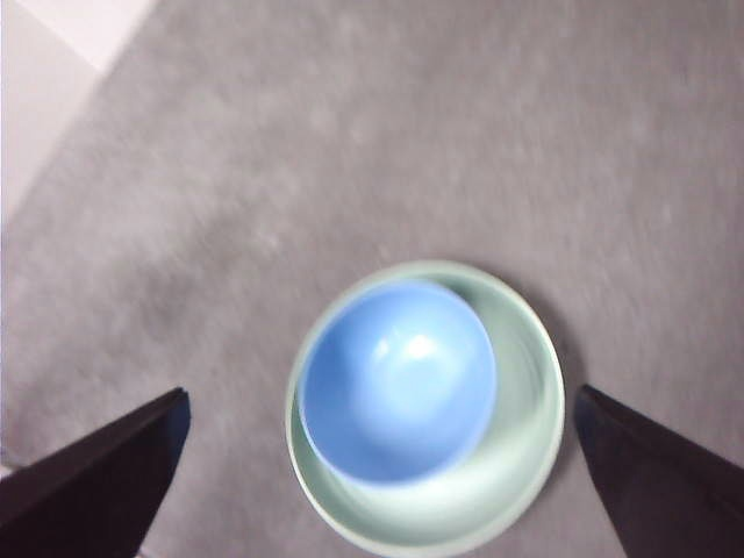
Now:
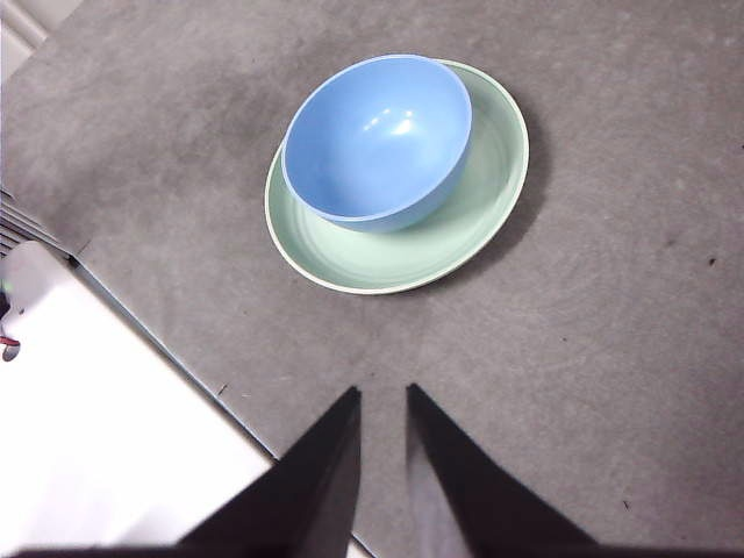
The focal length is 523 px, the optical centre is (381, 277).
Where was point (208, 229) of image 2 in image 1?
hidden
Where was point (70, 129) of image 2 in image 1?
[12, 348]
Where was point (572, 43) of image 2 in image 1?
[414, 181]
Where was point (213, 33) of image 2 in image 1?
[123, 230]
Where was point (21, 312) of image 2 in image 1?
out of view
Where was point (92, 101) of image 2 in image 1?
[27, 317]
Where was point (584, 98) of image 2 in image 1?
[432, 227]
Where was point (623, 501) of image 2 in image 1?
out of view
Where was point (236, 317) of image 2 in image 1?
[185, 498]
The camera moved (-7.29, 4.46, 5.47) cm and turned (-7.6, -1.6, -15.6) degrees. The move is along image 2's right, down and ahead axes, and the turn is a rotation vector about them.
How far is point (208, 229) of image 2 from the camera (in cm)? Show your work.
In image 1: hidden, so can't triangulate
Depth ≈ 44.7 cm
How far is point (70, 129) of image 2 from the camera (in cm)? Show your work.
In image 1: (12, 348)
Lens distortion: small
Without the rotation = (12, 348) rotated by (7.6, 1.6, 15.6) degrees = (36, 180)
Shift in y = 180 - 129 = 51 px
Pixels from centre = 180 - 277 = -97 px
Depth = (focal length * move down - pixels from centre * move ahead) / shift = (523 * 4.46 - (-97) * 5.47) / 51 = (2332.58 - (-530.59)) / 51 = 2863.17 / 51 = 56.1 cm
